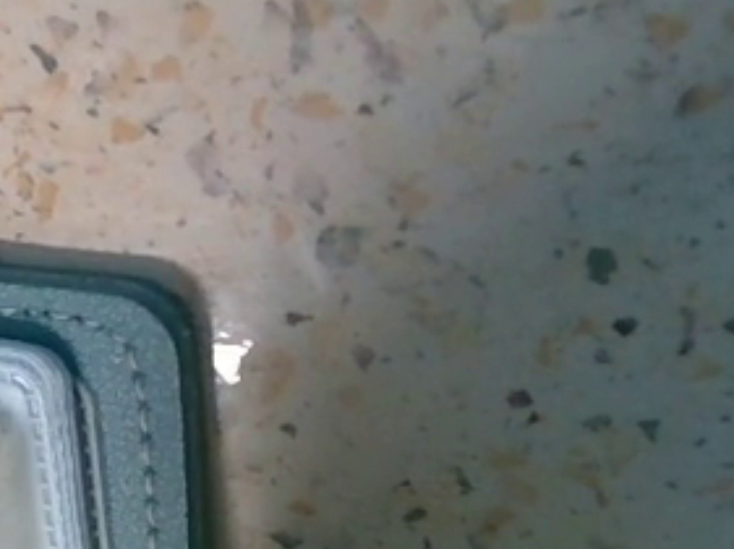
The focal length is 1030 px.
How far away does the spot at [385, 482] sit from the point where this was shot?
Approx. 8.0 centimetres.
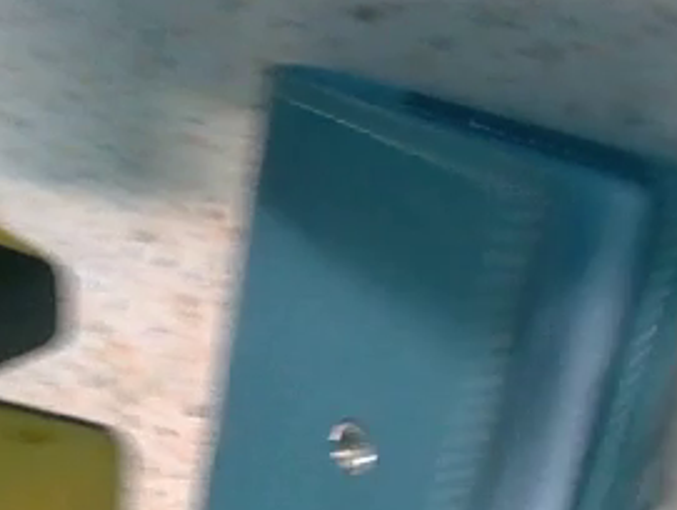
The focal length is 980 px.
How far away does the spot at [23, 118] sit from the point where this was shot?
Approx. 22.9 centimetres.
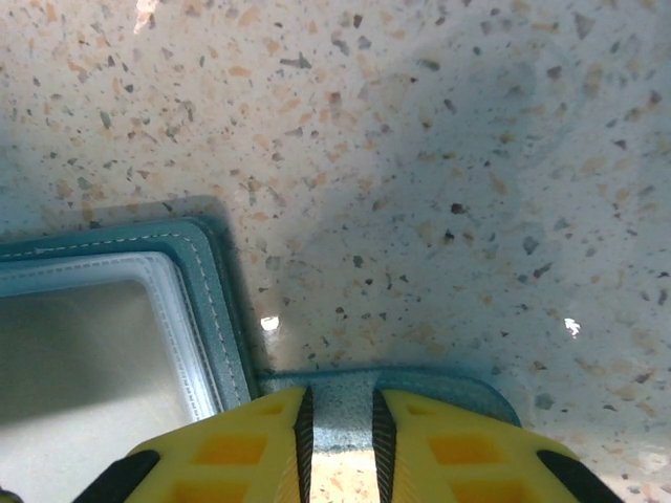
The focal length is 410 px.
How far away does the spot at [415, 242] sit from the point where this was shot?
Approx. 7.7 centimetres.
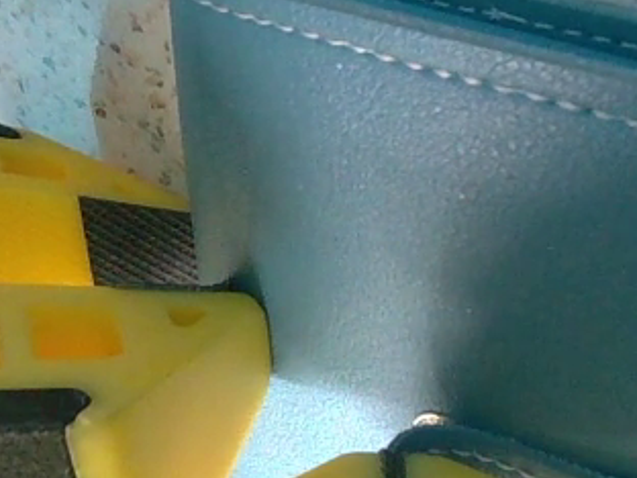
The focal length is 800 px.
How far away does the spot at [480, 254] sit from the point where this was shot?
Approx. 8.0 centimetres.
